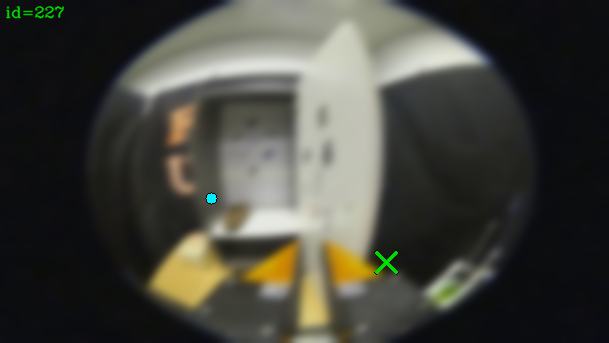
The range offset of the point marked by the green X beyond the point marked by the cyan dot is 40.6 centimetres.
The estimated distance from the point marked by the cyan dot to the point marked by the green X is 122.0 centimetres.
